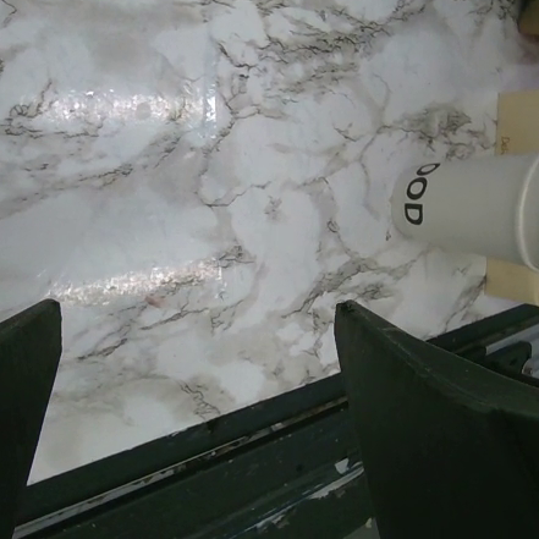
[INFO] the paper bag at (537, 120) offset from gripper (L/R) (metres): 0.30 right
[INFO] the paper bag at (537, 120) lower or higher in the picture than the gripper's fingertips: higher
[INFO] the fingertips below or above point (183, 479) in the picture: above
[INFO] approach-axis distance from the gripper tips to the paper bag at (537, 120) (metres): 0.29
